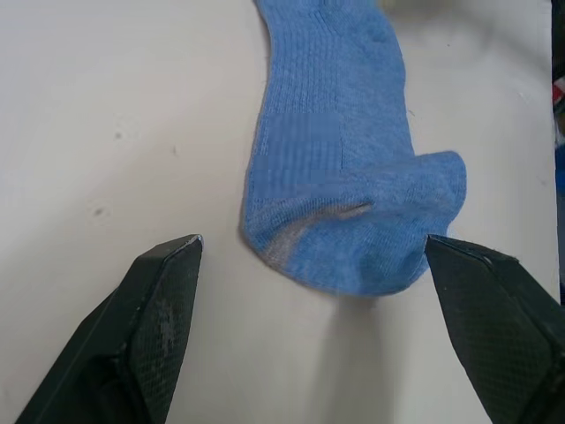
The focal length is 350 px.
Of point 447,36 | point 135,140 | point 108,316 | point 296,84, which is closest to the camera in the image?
point 108,316

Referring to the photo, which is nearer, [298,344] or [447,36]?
[298,344]

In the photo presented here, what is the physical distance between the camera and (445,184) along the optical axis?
123mm

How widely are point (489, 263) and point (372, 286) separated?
41mm

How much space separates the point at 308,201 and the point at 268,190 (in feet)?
0.044

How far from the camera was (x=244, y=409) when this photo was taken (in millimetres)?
85

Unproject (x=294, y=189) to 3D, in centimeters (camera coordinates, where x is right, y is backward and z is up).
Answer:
(0.4, -11.1, 0.7)

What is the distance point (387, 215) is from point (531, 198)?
13.0cm

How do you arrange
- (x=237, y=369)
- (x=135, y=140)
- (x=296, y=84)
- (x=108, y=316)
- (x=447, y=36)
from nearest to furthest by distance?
(x=108, y=316)
(x=237, y=369)
(x=135, y=140)
(x=296, y=84)
(x=447, y=36)

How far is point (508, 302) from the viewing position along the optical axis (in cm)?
6.5

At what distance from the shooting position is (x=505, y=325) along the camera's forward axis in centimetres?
6.5

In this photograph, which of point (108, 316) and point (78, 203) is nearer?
point (108, 316)

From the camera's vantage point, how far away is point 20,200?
93 millimetres

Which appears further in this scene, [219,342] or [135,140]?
[135,140]

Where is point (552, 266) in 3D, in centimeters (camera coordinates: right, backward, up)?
(13.1, -16.6, -2.7)

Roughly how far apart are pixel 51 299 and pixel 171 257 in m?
0.034

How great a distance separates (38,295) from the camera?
0.083 meters

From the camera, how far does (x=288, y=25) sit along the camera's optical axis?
0.166 metres

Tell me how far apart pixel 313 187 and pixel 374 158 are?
43mm

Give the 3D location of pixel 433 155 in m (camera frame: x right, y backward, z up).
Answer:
(0.061, -0.138, 0.022)

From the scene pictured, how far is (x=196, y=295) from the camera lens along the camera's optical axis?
9.4cm

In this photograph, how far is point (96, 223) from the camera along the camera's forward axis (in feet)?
0.318

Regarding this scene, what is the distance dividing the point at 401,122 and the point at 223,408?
141 mm
